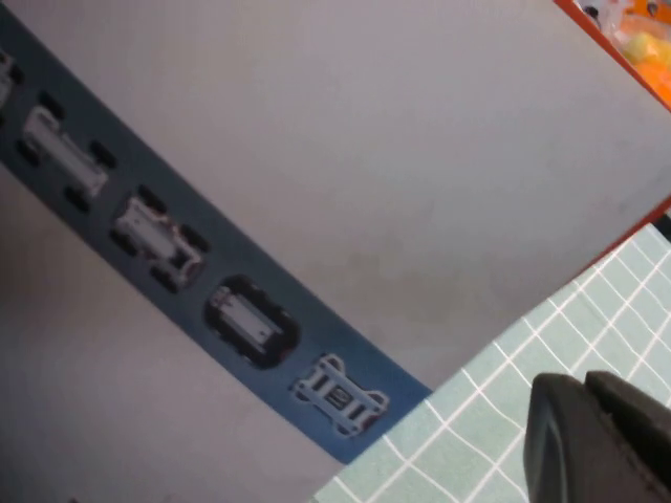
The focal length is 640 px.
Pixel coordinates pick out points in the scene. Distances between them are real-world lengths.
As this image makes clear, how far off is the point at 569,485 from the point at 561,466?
11 mm

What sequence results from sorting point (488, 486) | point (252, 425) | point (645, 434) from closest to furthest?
point (645, 434)
point (252, 425)
point (488, 486)

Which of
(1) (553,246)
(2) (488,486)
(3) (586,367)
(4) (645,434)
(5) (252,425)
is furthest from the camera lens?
(3) (586,367)

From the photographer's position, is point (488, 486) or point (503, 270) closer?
point (503, 270)

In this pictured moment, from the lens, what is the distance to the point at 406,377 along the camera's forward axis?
183 millimetres

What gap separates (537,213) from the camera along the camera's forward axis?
0.155 m

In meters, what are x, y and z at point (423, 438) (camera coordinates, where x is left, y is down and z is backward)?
(-0.056, 0.118, -0.421)

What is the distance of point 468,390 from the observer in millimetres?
466

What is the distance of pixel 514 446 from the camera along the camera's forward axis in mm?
458

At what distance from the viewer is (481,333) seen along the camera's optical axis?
0.564 ft

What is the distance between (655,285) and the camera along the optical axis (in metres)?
0.695

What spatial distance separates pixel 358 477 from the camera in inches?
14.92

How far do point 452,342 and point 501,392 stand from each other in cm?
33.0

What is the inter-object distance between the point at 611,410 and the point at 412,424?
1.096 ft

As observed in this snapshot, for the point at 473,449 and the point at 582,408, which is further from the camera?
the point at 473,449

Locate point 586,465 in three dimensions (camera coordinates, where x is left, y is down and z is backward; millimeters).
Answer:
(-32, 27, -83)

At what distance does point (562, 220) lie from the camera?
0.507 ft

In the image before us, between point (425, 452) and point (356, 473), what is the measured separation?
0.057 metres

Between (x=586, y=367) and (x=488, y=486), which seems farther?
(x=586, y=367)

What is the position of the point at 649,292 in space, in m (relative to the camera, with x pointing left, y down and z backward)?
(-0.329, 0.036, -0.679)

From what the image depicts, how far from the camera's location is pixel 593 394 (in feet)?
0.338

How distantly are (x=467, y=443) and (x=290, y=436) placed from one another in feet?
0.865

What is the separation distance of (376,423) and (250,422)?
44 mm
